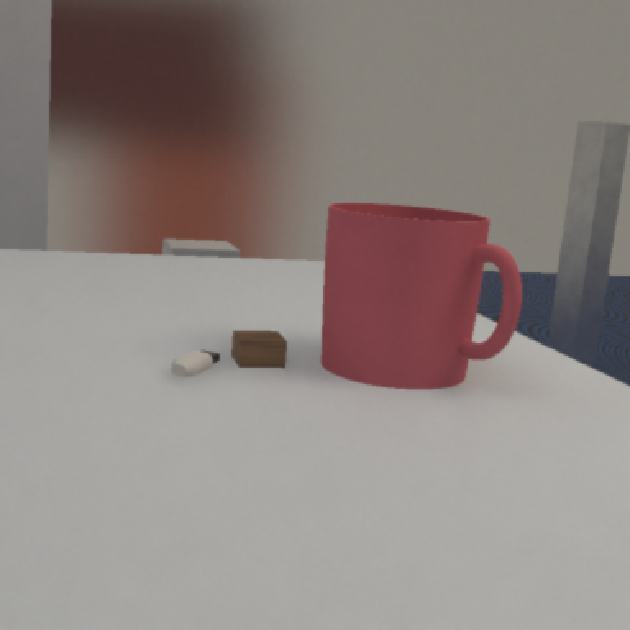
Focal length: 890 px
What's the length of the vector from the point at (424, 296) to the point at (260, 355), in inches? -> 4.0
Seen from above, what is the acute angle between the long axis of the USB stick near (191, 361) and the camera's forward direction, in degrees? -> 20
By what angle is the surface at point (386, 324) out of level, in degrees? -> 87
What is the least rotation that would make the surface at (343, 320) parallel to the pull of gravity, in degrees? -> 3
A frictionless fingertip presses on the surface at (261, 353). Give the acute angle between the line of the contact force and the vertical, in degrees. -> 90
